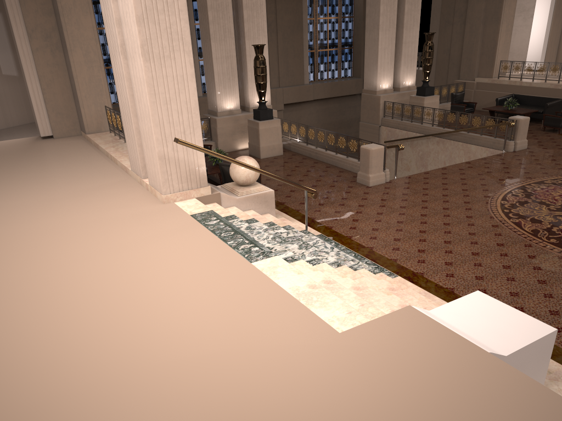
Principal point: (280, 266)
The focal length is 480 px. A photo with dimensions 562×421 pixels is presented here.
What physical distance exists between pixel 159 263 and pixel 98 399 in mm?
2129

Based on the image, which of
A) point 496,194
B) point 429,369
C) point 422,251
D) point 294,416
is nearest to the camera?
point 294,416

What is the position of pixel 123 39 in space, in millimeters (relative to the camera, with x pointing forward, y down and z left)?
(6904, -3241, 2253)

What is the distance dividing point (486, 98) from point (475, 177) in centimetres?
888

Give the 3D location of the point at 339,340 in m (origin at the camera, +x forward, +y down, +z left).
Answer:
(3.83, 0.59, -0.46)

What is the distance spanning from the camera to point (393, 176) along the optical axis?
16493 mm

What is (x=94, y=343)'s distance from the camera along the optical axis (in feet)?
12.9

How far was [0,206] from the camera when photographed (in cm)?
723

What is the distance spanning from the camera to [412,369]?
136 inches

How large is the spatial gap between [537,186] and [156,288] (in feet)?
28.1

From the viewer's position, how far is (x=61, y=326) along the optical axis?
419 cm

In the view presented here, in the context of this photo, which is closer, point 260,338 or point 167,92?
point 260,338

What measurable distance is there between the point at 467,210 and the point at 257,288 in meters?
5.78

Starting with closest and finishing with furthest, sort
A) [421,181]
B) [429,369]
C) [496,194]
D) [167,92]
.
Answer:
[429,369] < [167,92] < [496,194] < [421,181]

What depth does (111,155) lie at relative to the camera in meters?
9.41

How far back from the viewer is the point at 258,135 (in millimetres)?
12810

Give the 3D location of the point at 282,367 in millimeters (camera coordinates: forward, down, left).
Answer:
(3553, 748, -14)

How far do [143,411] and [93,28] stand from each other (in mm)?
10292

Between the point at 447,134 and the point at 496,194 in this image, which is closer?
the point at 496,194

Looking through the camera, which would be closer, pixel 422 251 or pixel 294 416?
pixel 294 416

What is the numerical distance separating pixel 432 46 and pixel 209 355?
1436cm

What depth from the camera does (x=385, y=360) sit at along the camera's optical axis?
357cm

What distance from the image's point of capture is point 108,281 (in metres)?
4.91
